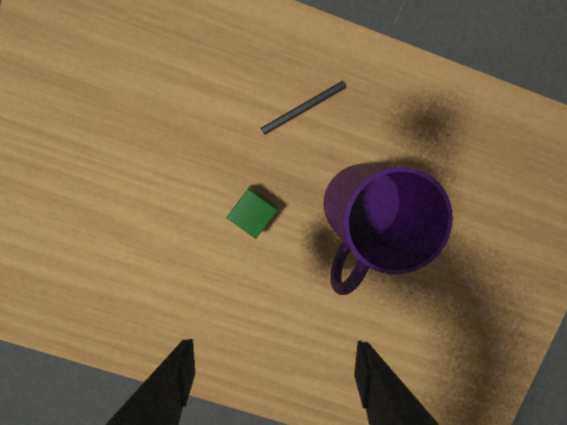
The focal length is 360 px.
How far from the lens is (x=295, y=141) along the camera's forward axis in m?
0.332

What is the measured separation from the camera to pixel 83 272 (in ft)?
1.130

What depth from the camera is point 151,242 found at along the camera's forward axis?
1.123ft

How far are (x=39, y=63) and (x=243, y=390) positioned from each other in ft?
1.176

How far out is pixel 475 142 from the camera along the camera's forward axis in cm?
33.8

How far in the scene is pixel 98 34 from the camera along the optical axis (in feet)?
1.026

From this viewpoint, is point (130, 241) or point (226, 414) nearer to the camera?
point (130, 241)

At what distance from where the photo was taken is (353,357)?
0.367 metres

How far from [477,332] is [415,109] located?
0.753 feet

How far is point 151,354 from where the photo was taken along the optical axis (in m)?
0.360

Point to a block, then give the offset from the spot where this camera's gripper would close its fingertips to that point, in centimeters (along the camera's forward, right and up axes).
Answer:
(253, 213), offset (16.1, -2.2, 5.8)

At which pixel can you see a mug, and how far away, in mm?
(385, 221), 343 mm

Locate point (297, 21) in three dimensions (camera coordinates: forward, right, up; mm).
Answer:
(317, 12, 166)

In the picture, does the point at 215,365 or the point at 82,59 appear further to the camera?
the point at 215,365

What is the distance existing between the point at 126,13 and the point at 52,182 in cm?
16.3

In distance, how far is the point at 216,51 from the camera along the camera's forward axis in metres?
0.318

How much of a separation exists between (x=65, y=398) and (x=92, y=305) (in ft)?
0.346

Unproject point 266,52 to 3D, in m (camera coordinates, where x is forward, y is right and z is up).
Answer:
(0.320, -0.015, 0.140)

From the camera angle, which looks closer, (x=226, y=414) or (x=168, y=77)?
(x=168, y=77)
